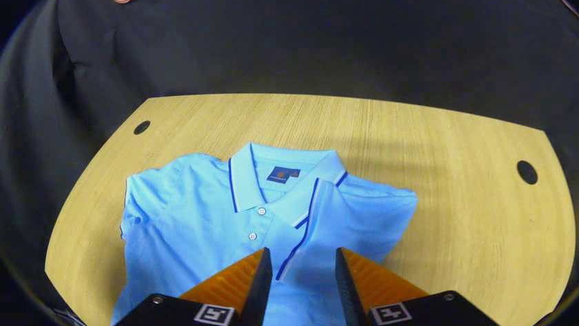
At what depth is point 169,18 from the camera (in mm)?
291

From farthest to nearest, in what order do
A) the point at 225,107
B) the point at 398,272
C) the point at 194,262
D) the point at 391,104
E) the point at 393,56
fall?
the point at 225,107
the point at 391,104
the point at 393,56
the point at 194,262
the point at 398,272

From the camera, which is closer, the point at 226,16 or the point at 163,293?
the point at 163,293

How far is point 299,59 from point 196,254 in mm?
362

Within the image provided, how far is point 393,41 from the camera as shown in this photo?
0.239 meters

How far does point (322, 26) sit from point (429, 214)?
0.315m

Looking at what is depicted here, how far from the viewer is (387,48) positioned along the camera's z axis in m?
0.254

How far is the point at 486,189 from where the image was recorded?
0.205m

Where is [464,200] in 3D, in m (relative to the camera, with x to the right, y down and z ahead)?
(0.216, 0.055, 0.207)

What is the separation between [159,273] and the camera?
210 mm

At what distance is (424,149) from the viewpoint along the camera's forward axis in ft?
0.900

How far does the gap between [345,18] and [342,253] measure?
0.312 m

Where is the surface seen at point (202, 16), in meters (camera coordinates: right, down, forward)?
(-0.157, -0.288, 0.282)

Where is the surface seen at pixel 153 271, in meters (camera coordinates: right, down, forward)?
(-0.178, 0.160, 0.211)

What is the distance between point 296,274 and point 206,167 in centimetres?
21.9

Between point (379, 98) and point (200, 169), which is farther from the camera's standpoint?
point (379, 98)

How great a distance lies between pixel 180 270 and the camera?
0.216 meters

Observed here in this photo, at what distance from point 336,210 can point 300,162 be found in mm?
94

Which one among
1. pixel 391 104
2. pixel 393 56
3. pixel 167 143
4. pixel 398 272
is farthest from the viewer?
pixel 167 143

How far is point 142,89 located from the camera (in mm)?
538

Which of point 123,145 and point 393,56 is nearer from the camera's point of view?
point 393,56

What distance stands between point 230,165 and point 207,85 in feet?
0.922

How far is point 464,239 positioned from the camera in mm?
174
